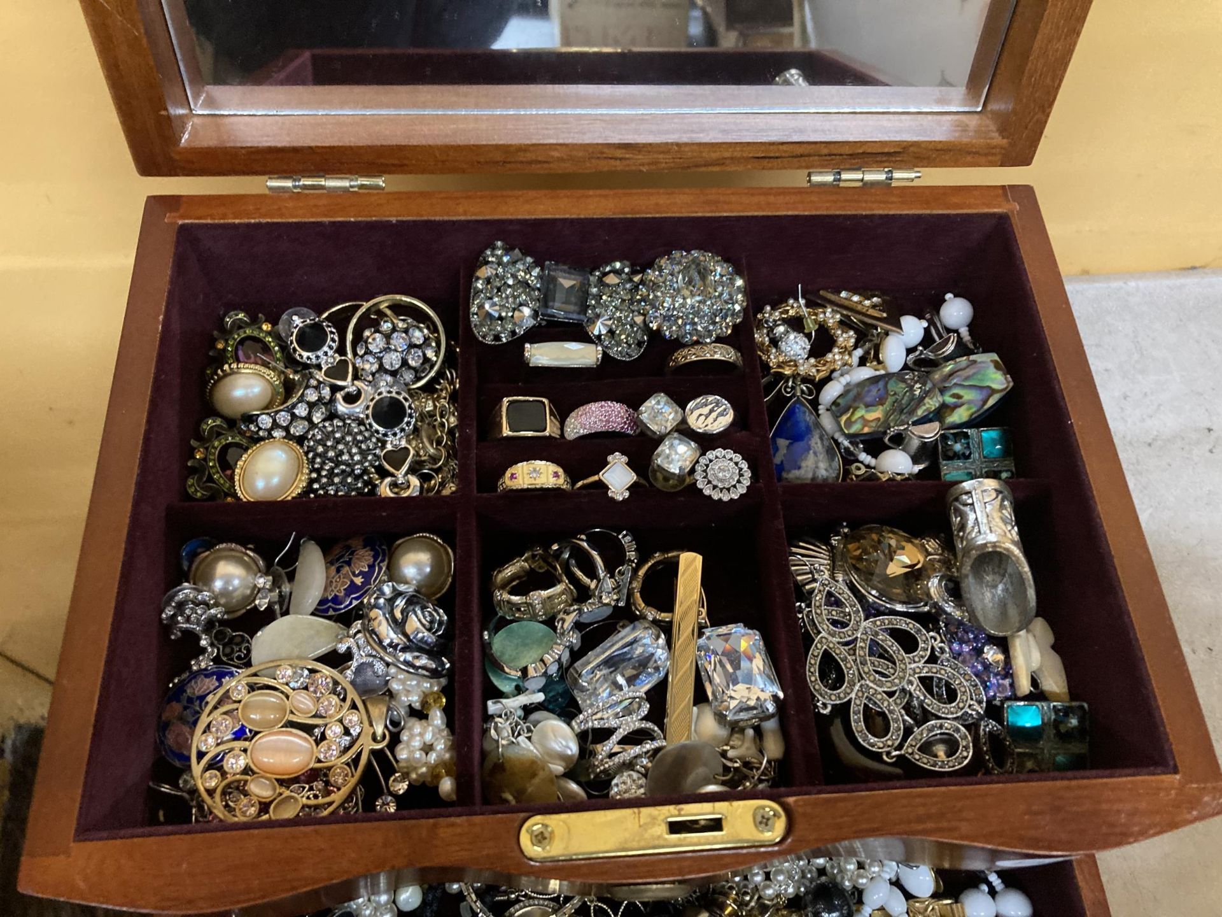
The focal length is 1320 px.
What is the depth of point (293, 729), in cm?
36.3
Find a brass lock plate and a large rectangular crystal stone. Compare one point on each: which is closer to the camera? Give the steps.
Brass lock plate: at (653, 829), depth ≈ 31.5 cm
Large rectangular crystal stone: at (620, 664), depth ≈ 38.3 cm
Comparison: 31.5 < 38.3
Answer: brass lock plate
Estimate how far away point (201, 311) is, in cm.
40.9
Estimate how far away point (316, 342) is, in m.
0.419
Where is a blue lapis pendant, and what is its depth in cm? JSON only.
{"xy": [803, 443], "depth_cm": 41.0}
